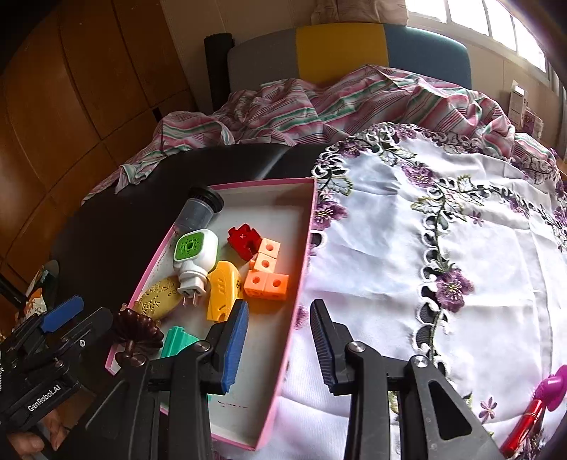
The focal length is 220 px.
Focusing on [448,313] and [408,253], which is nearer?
[448,313]

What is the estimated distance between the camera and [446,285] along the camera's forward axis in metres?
0.183

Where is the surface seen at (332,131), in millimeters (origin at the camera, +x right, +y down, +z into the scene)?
(148, -319, 528)

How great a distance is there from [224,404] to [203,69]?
1640mm

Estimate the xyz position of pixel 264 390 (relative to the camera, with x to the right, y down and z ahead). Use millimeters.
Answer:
(-12, 121, 155)

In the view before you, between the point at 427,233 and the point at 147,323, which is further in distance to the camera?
the point at 427,233

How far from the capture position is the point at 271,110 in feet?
1.927

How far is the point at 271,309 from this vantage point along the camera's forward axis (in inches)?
8.03

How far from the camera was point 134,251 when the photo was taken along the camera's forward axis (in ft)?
1.080

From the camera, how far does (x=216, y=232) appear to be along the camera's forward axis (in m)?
0.294

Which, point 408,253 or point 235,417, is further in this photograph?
point 408,253

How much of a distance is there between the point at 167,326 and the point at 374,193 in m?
0.325

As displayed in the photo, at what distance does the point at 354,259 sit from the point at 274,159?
285mm

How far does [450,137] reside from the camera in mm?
339

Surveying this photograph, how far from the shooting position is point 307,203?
28.5 cm

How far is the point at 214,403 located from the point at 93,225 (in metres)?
0.606

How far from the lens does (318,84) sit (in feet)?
2.318
